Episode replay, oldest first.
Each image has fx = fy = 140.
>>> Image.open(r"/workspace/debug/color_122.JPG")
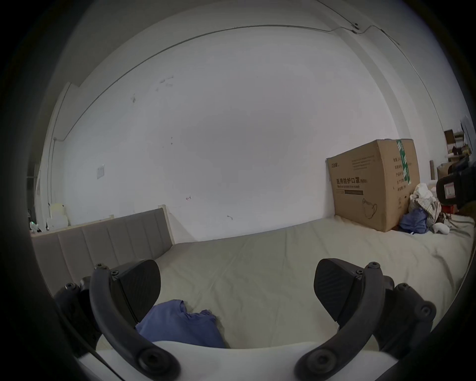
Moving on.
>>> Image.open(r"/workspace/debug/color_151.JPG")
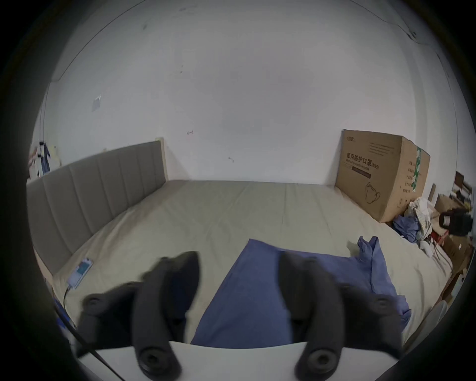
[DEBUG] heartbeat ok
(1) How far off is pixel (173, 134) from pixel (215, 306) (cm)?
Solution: around 117.8 centimeters
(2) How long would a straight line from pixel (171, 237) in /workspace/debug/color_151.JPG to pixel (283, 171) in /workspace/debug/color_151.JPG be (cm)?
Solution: around 92.8 centimeters
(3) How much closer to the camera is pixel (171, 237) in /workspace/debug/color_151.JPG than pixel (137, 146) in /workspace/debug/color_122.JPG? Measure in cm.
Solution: 74.9 centimeters
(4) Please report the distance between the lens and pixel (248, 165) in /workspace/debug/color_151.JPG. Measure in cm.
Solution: around 109.4 centimeters
